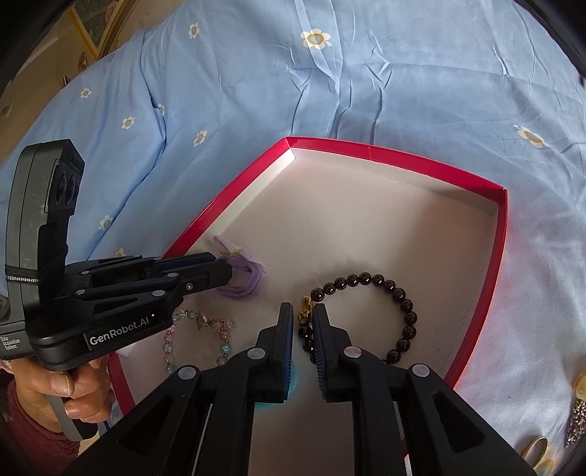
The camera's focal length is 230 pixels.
**Question:** What's the camera depth reading for pixel (x=301, y=73)? Give it in millimetres.
**Answer:** 280 millimetres

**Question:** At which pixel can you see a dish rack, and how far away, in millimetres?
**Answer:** I can't find the dish rack in this picture.

**Question:** Point to a gold charm, then give the depth in millimetres.
**Answer:** (x=306, y=312), 128 millimetres

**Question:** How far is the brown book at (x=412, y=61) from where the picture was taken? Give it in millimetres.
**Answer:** I can't tell, because I don't see any brown book.

